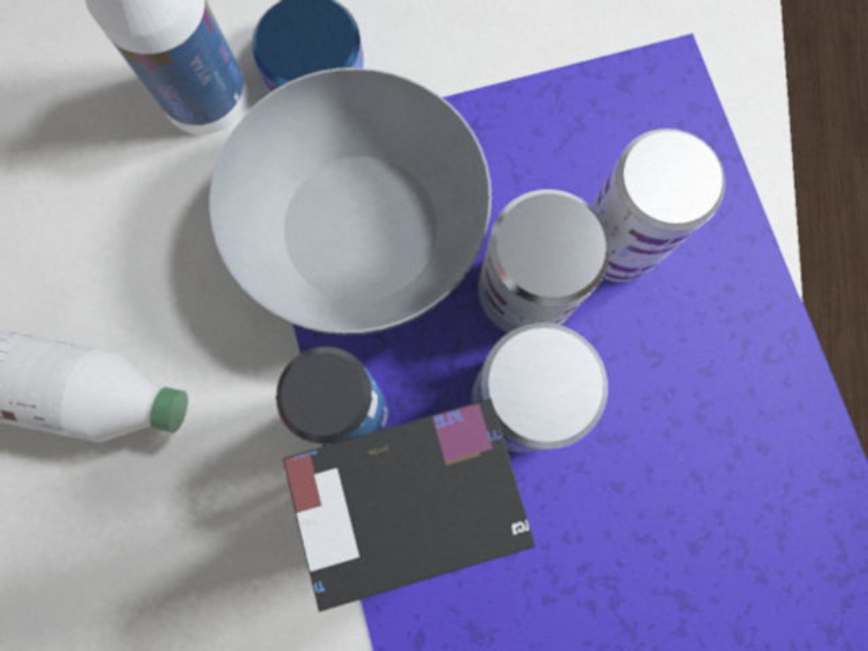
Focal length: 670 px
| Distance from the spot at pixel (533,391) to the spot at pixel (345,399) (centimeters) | 10.9 centimetres |
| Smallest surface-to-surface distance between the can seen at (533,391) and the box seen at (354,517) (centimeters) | 0.7 centimetres |
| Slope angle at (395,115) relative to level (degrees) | 58 degrees |
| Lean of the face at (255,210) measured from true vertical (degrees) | 39 degrees |
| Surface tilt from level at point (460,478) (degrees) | 0 degrees |
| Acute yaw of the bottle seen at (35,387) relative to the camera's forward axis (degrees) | 80 degrees |
